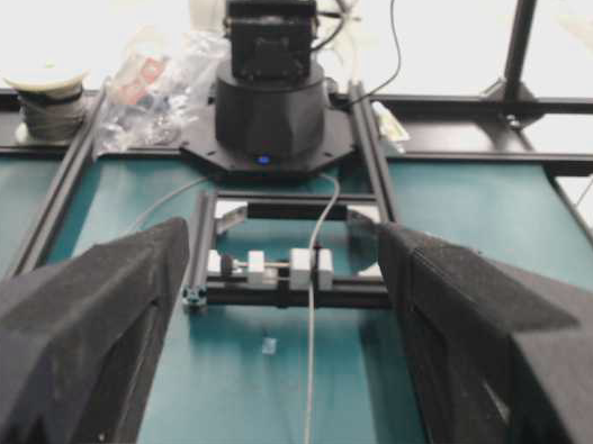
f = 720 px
(1) The point at [567, 423] from the point at [531, 93], distance (mm)?
Solution: They're about 937mm apart.
(2) The point at [9, 190] is how far from the camera (mm)?
Solution: 732mm.
(3) camera distance: the point at [577, 151] less than the point at [567, 423]? Return a boolean.
Solution: False
(4) Please report the distance between the lens and the point at [589, 220]. (in mm)
Solution: Its depth is about 748mm.
(5) What is the distance between the camera and the point at [145, 172] (mm)?
Solution: That's 781mm.
